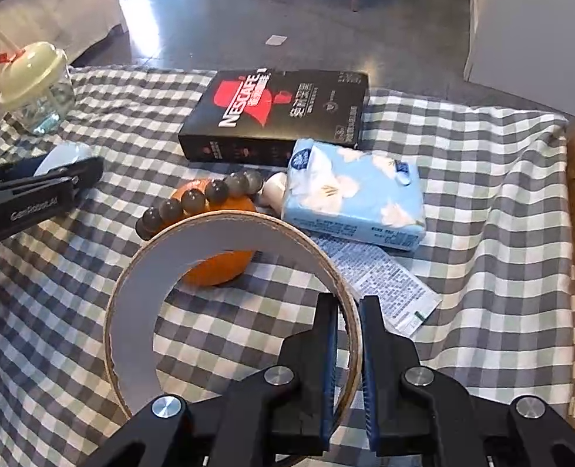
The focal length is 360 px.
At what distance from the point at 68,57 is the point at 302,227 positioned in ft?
5.68

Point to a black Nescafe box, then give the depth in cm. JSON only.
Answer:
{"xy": [283, 110], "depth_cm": 22.9}

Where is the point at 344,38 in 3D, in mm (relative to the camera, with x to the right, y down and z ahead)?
(205, -776, 1283)

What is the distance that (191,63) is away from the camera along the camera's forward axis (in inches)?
51.12

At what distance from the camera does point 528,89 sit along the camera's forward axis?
984 millimetres

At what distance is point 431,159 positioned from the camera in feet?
0.72

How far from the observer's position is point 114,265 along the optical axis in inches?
8.35

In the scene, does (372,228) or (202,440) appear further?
(372,228)

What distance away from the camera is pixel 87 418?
0.521 feet

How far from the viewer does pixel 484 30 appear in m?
0.90

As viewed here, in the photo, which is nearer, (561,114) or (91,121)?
(91,121)

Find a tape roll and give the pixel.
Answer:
(183, 287)

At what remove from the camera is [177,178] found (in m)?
0.24

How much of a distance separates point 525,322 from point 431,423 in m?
0.13

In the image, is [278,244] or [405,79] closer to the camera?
[278,244]

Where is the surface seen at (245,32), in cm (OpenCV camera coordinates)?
(-21.1, -85.4, 138.8)

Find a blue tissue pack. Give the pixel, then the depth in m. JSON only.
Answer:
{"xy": [356, 190], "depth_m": 0.183}

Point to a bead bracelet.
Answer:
[197, 202]

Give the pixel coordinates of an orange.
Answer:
(218, 266)

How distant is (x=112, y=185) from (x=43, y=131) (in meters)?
0.15

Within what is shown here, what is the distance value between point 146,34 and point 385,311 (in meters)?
1.87

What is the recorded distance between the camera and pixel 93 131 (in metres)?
0.29

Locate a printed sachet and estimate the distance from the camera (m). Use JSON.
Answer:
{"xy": [382, 281], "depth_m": 0.182}
